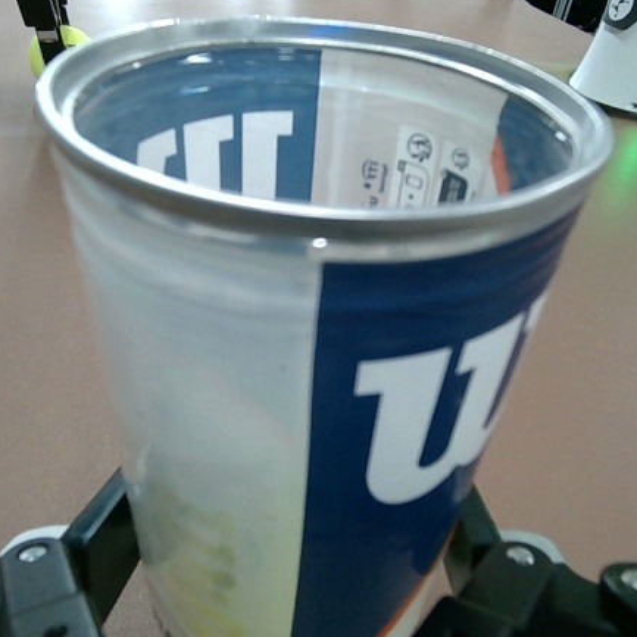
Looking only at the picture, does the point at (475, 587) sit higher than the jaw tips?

No.

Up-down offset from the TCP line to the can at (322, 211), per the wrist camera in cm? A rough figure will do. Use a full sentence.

For the arm to point straight at the can at (322, 211), its up/down shift in the gripper's own frame is 8 cm up.

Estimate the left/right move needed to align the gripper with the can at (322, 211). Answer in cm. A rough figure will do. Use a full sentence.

The off-center distance of the can at (322, 211) from the gripper centerline is 1 cm right.

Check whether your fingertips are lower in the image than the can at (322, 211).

Yes.

